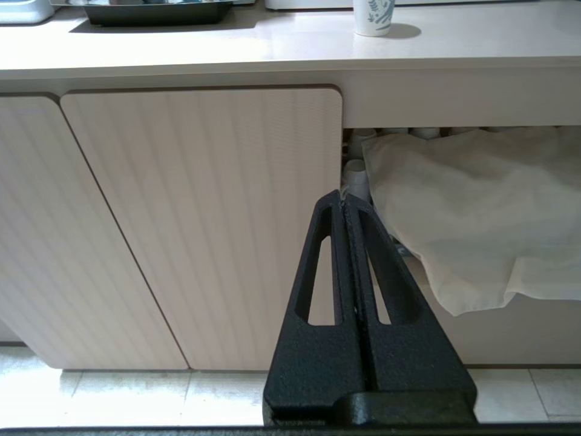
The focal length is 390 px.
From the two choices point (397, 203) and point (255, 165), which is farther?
point (397, 203)

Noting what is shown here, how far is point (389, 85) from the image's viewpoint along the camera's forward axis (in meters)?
0.54

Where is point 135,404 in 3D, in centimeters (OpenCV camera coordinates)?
(-42.8, 51.6, 109.8)

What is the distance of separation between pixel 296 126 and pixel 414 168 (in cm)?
35.7

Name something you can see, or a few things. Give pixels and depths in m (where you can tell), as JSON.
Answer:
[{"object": "ribbed cabinet door", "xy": [205, 224], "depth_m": 0.725}, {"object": "patterned paper cup", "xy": [372, 17]}]

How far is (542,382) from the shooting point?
105.1 centimetres

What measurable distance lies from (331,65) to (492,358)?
93.1cm

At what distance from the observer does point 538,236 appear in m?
0.81

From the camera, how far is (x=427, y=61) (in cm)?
51.1

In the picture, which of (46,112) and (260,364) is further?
(260,364)

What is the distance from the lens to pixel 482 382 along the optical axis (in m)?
1.06

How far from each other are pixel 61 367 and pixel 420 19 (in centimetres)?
125.7

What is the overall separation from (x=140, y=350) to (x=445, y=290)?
30.99 inches

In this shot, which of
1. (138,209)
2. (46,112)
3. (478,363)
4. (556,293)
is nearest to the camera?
(46,112)

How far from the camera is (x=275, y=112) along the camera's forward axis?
22.31 inches

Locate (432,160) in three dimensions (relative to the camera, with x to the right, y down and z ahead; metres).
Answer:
(0.306, -0.124, 0.835)

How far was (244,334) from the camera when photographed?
38.40 inches

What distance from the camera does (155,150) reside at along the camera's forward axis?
624 mm
